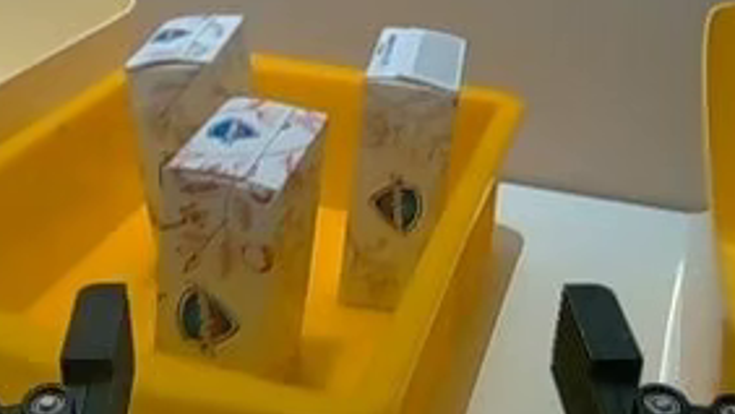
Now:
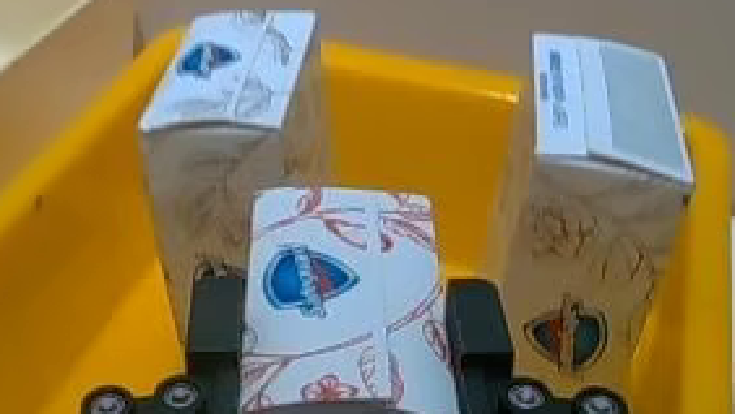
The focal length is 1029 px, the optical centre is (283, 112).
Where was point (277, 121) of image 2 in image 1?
[209, 59]
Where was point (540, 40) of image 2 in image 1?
[387, 30]
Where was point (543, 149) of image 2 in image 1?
[371, 75]
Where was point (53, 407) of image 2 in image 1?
[64, 283]
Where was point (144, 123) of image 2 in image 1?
[128, 64]
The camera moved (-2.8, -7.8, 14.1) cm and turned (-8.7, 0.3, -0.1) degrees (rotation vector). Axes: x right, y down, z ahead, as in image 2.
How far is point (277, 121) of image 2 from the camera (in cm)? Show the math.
Match in image 1: (209, 59)
Lens distortion: small
With the camera's turn undone = (209, 59) rotated by (8.7, -0.3, 0.1) degrees = (202, -100)
Disparity in y = -100 − 121 = -221 px
Pixels from centre = -100 − 112 = -212 px
Depth = (focal length × move down − pixels from centre × move ahead) ÷ disparity = (1029 × (-7.8) − (-212) × 14.1) ÷ (-221) = (-8026.2 − (-2989.2)) ÷ (-221) = -5037 ÷ (-221) = 22.8 cm
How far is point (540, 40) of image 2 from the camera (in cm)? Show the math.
Match in image 1: (387, 30)
Lens distortion: small
With the camera's turn undone = (387, 30) rotated by (8.7, -0.3, 0.1) degrees = (384, -130)
Disparity in y = -130 − 40 = -170 px
Pixels from centre = -130 − 112 = -242 px
Depth = (focal length × move down − pixels from centre × move ahead) ÷ disparity = (1029 × (-7.8) − (-242) × 14.1) ÷ (-170) = (-8026.2 − (-3412.2)) ÷ (-170) = -4614 ÷ (-170) = 27.1 cm
